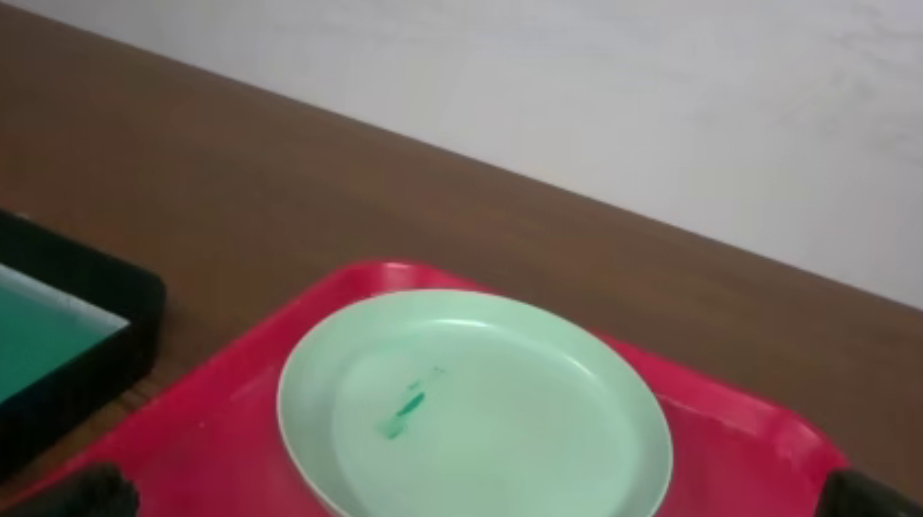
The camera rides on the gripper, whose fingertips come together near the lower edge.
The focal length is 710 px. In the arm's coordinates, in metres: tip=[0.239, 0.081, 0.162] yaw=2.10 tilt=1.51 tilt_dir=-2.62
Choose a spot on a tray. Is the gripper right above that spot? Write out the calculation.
Tray: pixel (246, 375)
Spot straight below the gripper: below the image
Error right in the image ≈ -0.085 m
Error up in the image ≈ 0.213 m
Image right, in the arm's axes = (cos(yaw), sin(yaw)) = (cos(2.10), sin(2.10)) = (-0.505, 0.863)
Image up, in the arm's axes = (-sin(yaw), cos(yaw)) = (-0.863, -0.505)
Move = error right * image right + error up * image up = -0.085 * (-0.505, 0.863) + 0.213 * (-0.863, -0.505) = (-0.141, -0.181) m
New position = tip + move = (0.239, 0.081) + (-0.141, -0.181) = (0.098, -0.100) m
Distance to move = sqrt((-0.141)^2 + (-0.181)^2) = 0.229 m
Lined up (within 0.02 m)? 0.229 >= 0.02, so no
